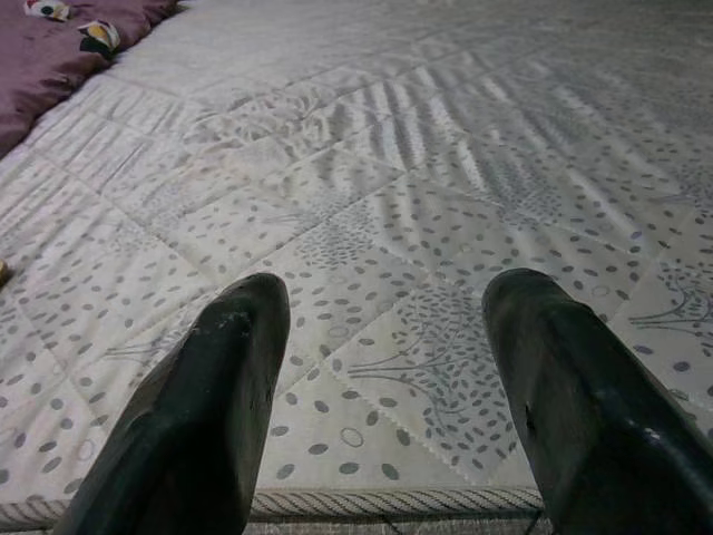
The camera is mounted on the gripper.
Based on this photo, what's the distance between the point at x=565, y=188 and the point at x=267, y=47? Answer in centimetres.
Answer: 62.0 cm
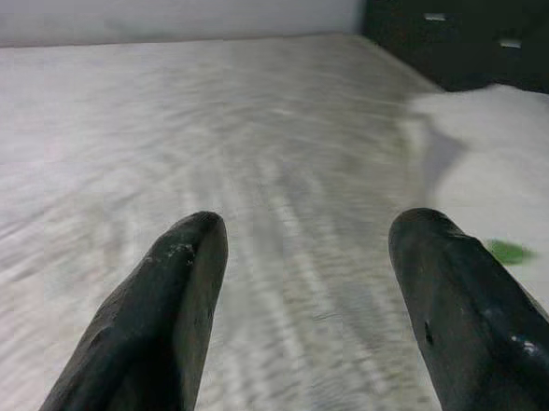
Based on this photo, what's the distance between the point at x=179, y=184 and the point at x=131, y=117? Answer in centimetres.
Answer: 28.4 cm
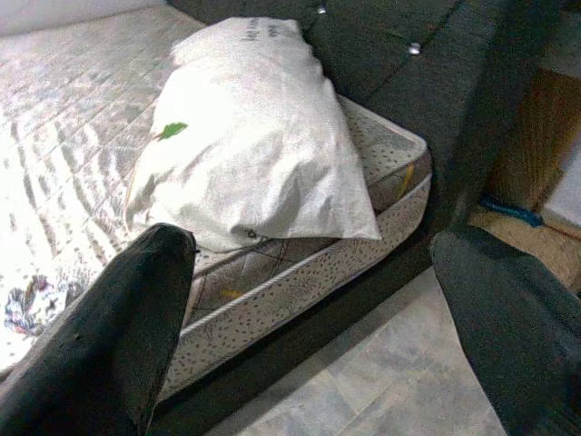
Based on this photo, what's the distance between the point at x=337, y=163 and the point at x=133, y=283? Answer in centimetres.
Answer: 45.4 cm
